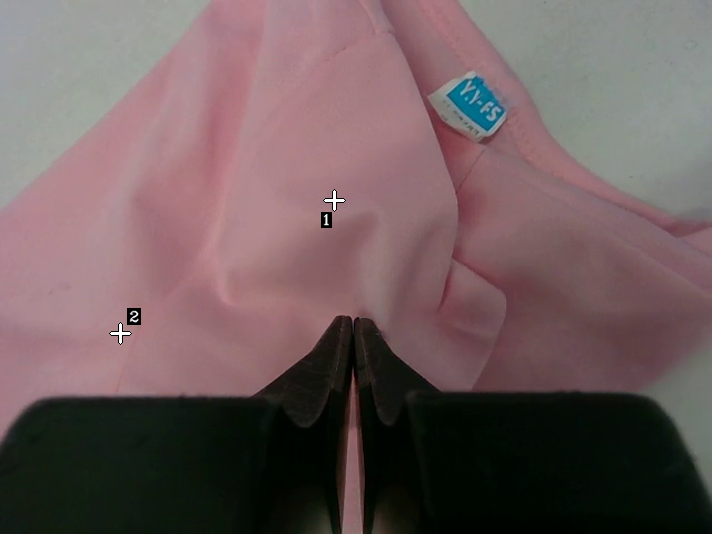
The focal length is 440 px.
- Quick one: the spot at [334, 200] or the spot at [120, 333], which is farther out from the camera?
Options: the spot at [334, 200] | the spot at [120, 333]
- the spot at [120, 333]
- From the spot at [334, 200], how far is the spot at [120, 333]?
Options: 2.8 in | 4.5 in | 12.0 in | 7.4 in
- 4.5 in
